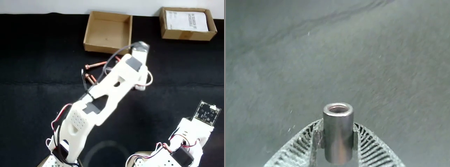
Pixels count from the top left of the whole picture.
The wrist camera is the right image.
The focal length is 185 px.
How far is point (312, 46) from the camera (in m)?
0.24
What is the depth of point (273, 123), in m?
0.20
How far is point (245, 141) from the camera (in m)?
0.18
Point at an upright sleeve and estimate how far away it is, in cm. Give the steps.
Position in the image: (338, 122)
Edges: (335, 164), (339, 102)
Apparent span = √((339 − 335)² + (164 − 102)²) = 62 px
True span ≈ 4.1 cm
Depth = focal length × true span / apparent span = 185 × 4.1 / 62 = 12.2 cm
